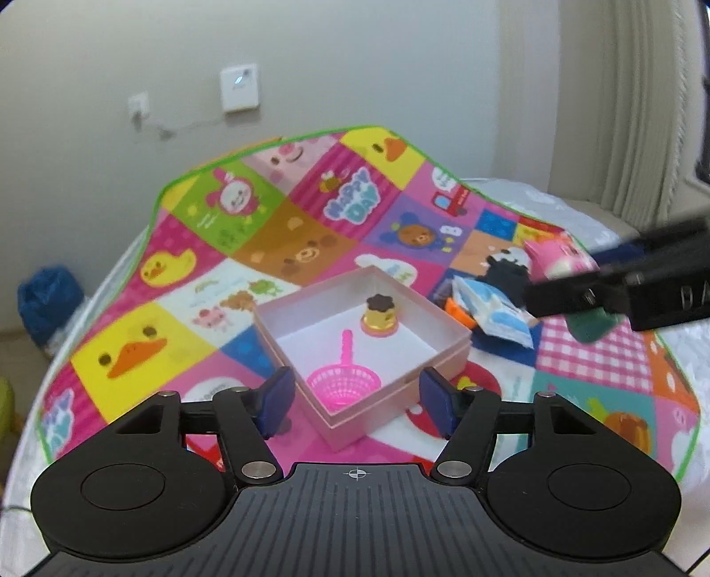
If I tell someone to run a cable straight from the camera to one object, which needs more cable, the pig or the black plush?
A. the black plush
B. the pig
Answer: A.
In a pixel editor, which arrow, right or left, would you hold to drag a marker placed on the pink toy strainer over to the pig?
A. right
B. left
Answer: A.
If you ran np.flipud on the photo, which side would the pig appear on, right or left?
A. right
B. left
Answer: A.
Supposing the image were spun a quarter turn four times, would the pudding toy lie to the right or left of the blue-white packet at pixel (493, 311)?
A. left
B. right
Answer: A.
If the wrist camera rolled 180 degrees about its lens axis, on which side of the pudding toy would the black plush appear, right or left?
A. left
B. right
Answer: A.
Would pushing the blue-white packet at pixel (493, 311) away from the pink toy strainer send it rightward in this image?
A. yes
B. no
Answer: A.
